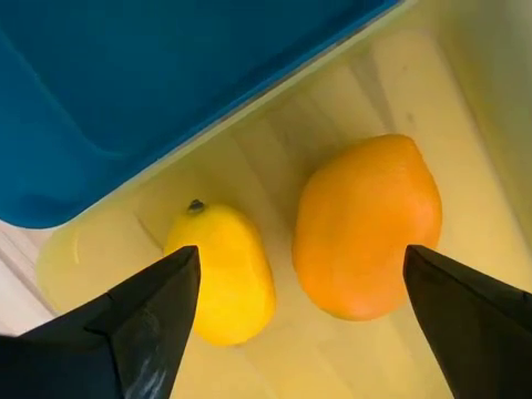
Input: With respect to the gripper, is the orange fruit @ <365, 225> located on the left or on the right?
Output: Right.
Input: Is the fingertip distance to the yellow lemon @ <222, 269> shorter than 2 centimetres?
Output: No.
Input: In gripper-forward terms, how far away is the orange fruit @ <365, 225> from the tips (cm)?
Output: 1.7 centimetres.
